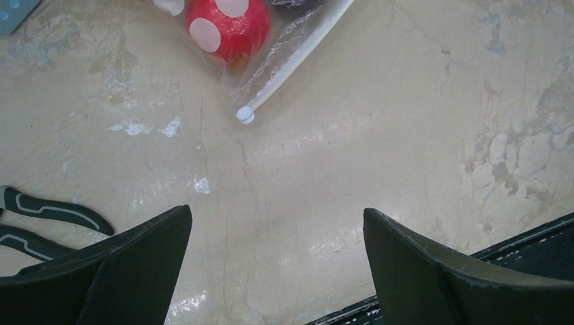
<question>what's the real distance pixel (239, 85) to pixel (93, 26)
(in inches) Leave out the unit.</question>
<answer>6.5</answer>
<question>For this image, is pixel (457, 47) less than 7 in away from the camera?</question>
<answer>nope</answer>
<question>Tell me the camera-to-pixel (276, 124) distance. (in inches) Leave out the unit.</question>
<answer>13.0</answer>
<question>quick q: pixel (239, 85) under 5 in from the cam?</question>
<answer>nope</answer>
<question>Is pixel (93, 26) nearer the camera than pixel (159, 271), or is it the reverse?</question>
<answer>pixel (159, 271)</answer>
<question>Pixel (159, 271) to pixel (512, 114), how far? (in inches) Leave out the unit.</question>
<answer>18.0</answer>
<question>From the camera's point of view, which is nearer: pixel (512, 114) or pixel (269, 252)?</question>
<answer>pixel (269, 252)</answer>
